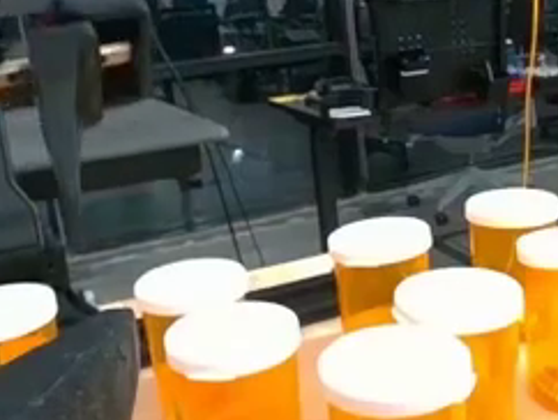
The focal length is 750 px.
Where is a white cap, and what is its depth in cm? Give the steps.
Location: (393, 368)
Edges: (319, 371), (471, 371)
Size in the image = 471 − 319 = 152 px
Physical size ≈ 4.4 cm
Depth = focal length × physical size / size in the image = 750 × 4.4 / 152 = 21.7 cm
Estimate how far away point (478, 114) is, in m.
2.665
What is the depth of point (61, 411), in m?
0.081
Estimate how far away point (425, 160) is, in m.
3.881
